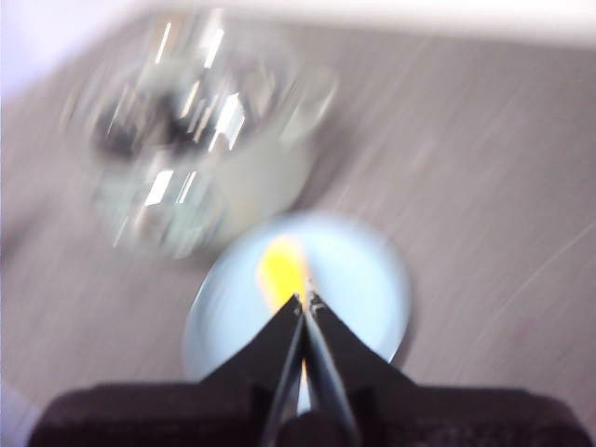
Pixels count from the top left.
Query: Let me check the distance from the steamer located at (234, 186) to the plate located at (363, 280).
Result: 0.158 m
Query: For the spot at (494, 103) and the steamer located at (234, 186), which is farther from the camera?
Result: the spot at (494, 103)
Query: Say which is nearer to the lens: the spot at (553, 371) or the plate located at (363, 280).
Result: the spot at (553, 371)
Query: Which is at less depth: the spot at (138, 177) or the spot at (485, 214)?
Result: the spot at (138, 177)
